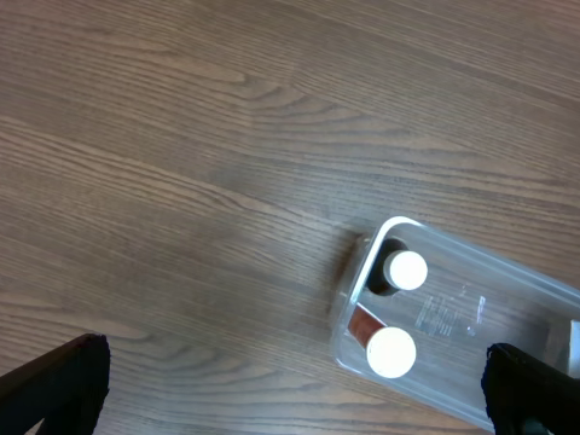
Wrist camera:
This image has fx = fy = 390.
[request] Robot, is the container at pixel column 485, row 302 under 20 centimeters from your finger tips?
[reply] no
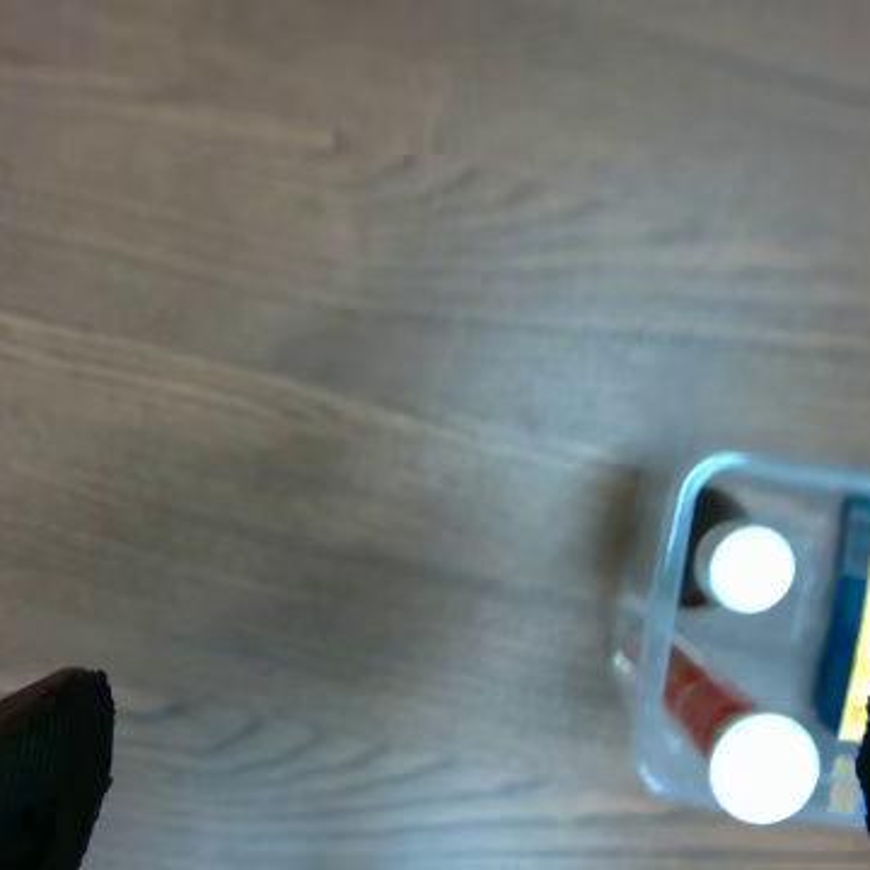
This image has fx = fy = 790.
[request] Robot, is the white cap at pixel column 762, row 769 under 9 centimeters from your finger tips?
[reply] no
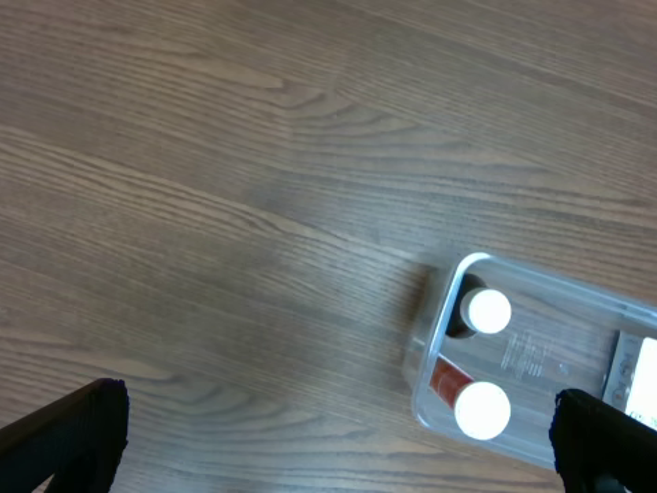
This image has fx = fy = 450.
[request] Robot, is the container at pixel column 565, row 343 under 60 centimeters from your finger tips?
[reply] yes
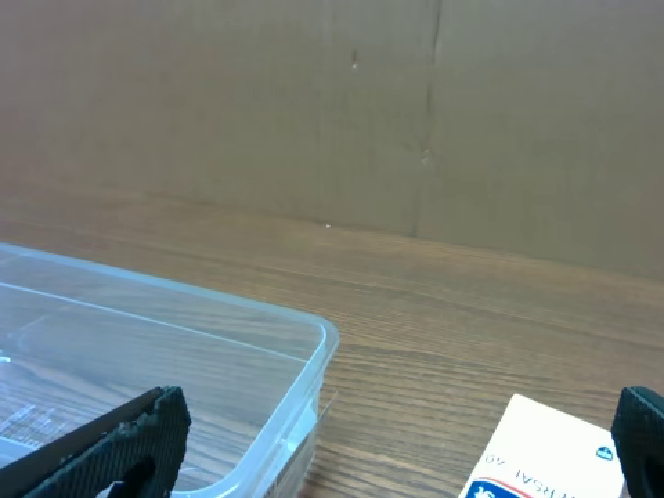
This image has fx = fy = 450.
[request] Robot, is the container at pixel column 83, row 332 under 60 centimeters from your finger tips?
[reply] yes
